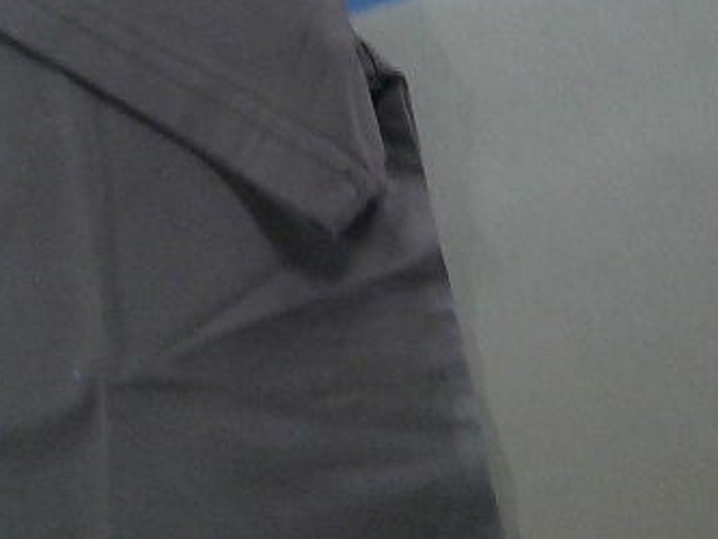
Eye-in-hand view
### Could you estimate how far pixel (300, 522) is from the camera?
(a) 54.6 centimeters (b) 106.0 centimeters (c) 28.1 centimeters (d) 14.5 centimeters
c

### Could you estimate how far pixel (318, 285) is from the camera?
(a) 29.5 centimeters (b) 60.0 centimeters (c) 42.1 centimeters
a

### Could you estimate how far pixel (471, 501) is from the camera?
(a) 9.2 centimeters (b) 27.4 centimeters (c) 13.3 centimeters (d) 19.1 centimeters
b

